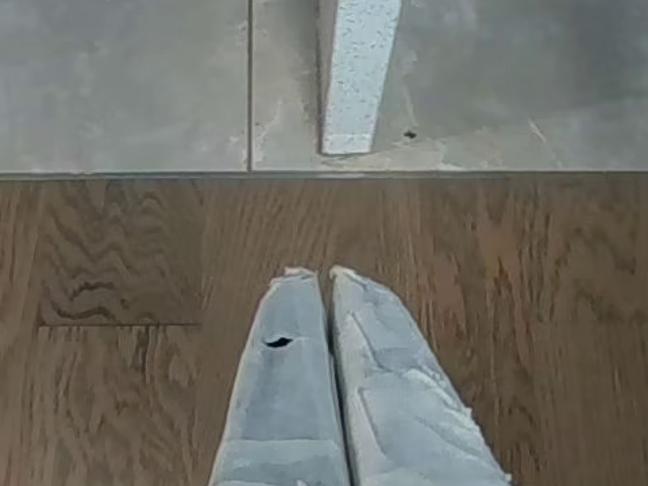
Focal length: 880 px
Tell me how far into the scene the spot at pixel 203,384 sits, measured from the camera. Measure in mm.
Roughly 682 mm from the viewpoint.
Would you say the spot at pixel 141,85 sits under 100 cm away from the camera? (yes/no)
yes
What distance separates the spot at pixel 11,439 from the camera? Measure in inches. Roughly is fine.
Depth: 26 in.
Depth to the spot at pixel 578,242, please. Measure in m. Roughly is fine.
I'd estimate 0.76 m.
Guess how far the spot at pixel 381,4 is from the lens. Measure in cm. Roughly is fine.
About 59 cm from the camera.
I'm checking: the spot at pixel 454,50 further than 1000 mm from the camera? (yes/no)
no
